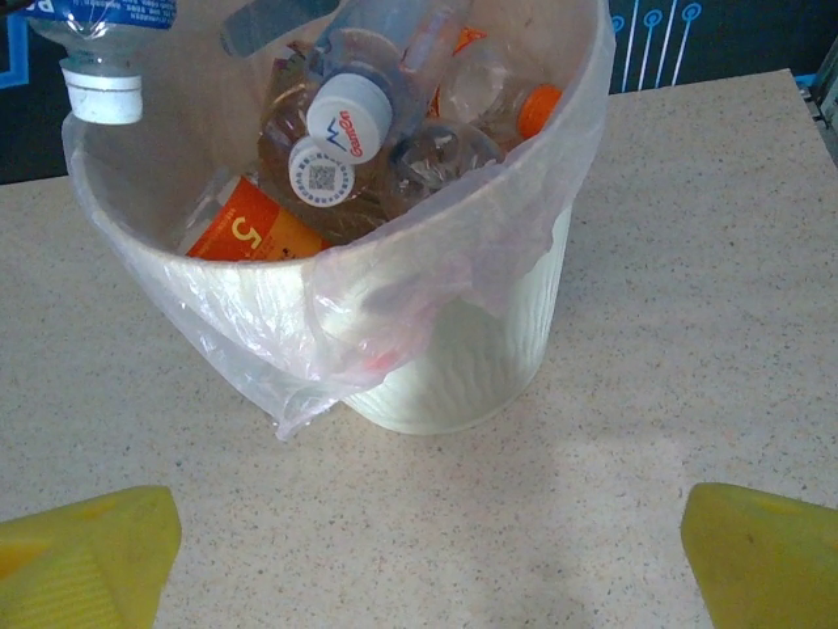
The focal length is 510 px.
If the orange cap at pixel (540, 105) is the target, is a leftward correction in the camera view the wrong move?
yes
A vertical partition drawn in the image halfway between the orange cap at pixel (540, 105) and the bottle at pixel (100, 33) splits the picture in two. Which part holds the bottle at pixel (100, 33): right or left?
left
